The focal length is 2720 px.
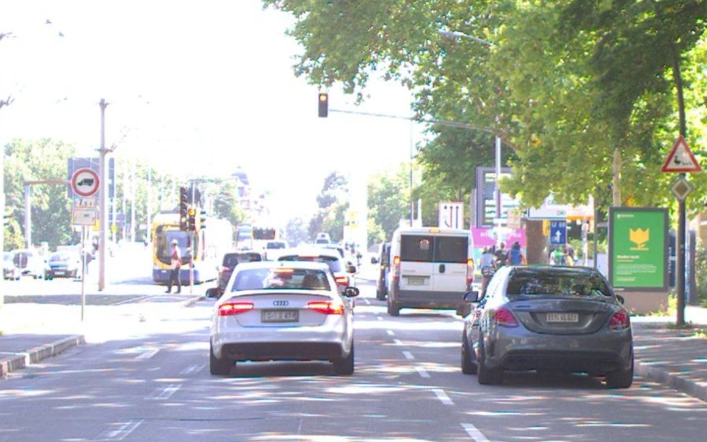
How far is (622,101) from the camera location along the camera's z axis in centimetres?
5474

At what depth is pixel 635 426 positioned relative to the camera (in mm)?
25577

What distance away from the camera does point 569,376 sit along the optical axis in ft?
105

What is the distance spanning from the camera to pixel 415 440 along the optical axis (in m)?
22.9

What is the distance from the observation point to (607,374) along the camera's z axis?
3182 centimetres

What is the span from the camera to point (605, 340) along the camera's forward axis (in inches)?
1219

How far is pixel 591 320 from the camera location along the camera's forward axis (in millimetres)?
30992
